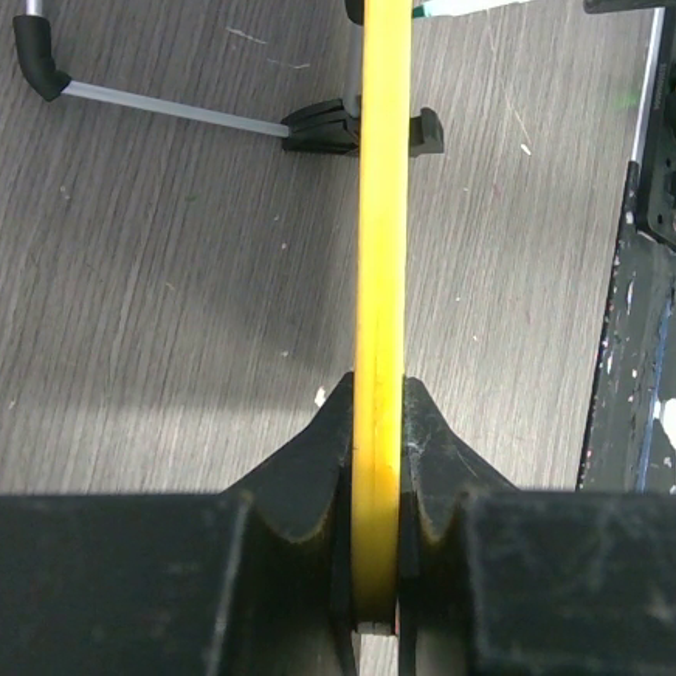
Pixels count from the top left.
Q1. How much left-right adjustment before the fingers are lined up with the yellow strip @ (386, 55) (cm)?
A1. Right 0.2 centimetres

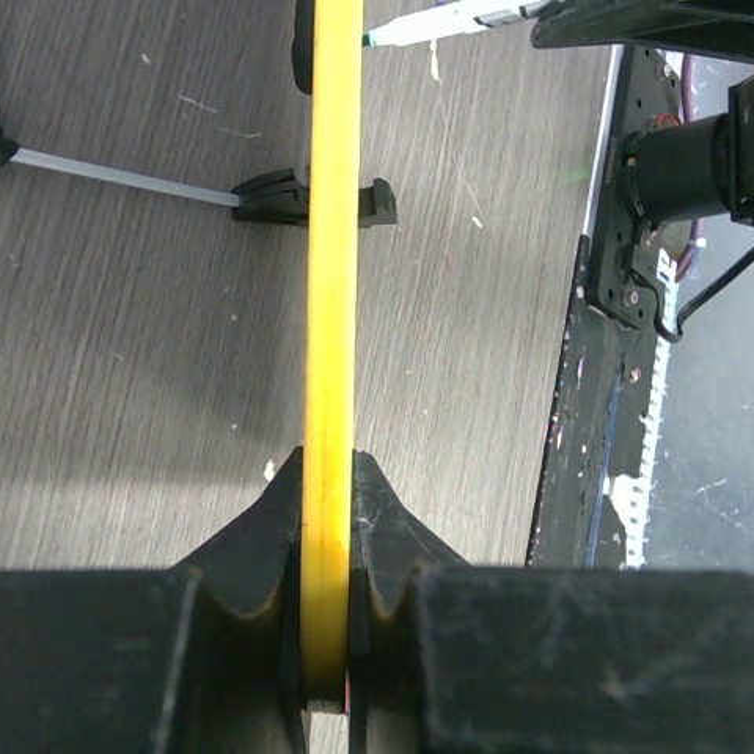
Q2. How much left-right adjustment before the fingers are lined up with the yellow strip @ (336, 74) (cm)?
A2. Right 0.2 centimetres

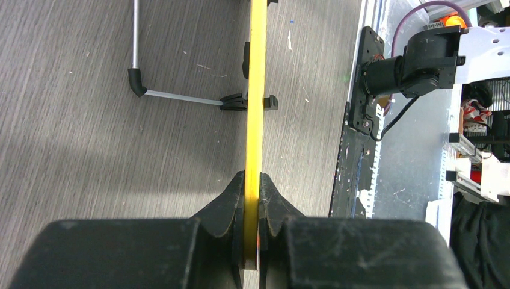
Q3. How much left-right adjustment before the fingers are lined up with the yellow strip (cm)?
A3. Right 0.3 centimetres

